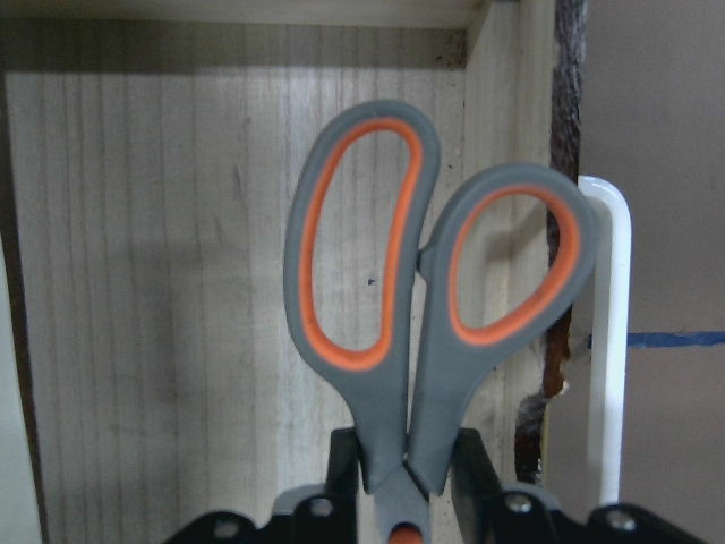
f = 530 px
camera-to-spot at (255, 380) distance: 22 centimeters.
the spot at (689, 341) range from camera: 34 centimeters.
depth of the spot at (232, 51): 21 centimeters.
estimated depth of the spot at (314, 282): 22 centimeters.
measured depth of the spot at (580, 186): 18 centimeters.
the spot at (434, 401) camera depth: 14 centimeters.
measured depth of the spot at (467, 336): 14 centimeters.
true distance the spot at (467, 336) to the spot at (232, 51): 15 centimeters.
